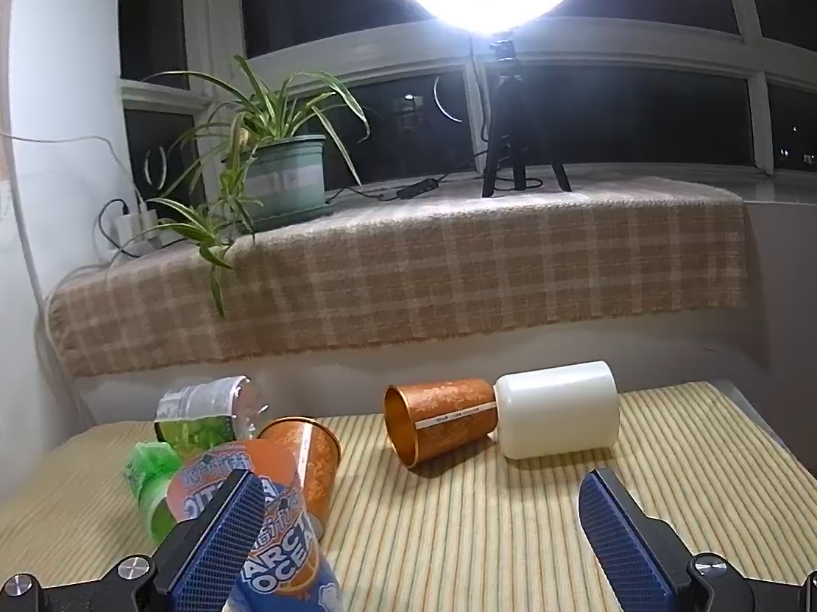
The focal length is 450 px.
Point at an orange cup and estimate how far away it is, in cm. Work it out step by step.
Pixel: (432, 421)
Endpoints: (437, 382), (444, 453)
Size in pixels = sqrt((444 - 437)^2 + (453 - 382)^2) = 71 px
True size ≈ 5.9 cm
Depth = focal length * true size / size in pixels = 450 * 5.9 / 71 = 37.4 cm
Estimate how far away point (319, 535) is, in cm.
29.5
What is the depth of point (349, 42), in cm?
98.3
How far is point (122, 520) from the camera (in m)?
0.335
